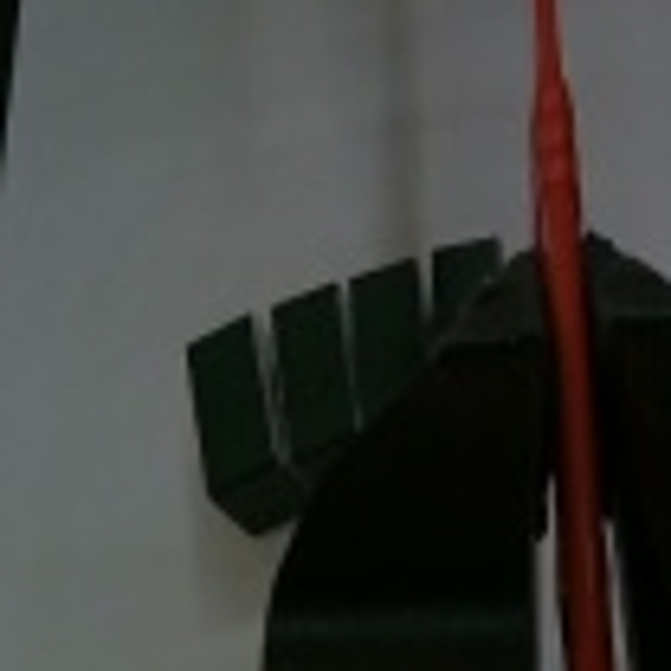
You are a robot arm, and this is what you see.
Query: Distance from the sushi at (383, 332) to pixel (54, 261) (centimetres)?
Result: 14.7
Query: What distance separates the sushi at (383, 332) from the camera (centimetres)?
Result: 29.5
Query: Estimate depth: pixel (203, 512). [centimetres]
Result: 33.8
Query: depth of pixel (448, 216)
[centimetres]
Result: 34.5
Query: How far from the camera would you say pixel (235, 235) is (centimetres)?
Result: 36.7
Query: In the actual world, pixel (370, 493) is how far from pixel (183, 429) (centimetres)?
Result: 26.8
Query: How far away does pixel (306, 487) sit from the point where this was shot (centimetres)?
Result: 30.6
